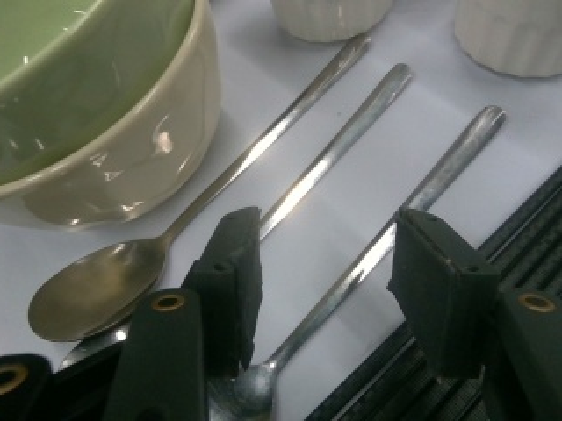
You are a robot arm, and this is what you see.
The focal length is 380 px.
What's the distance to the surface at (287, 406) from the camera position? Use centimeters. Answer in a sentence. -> The distance between the lens and the surface at (287, 406) is 12.3 cm.
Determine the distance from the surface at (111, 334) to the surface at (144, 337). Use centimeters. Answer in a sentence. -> In the real scene, the surface at (111, 334) and the surface at (144, 337) are separated by 8.9 cm, point to point.
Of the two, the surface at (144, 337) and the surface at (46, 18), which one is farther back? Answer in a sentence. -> Looking at the surface at (144, 337) and the surface at (46, 18), the one further back is the surface at (46, 18).
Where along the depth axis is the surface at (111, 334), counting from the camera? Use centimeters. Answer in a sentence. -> The distance between the lens and the surface at (111, 334) is 13.7 cm.
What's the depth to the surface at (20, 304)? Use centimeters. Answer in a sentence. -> From where the picture was taken, the surface at (20, 304) is about 16.0 cm away.
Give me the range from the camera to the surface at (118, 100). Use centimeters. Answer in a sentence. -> The surface at (118, 100) lies at roughly 9.9 cm from the camera.
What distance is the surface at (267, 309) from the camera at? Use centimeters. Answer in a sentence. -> The camera sees the surface at (267, 309) at a depth of 13.8 cm.
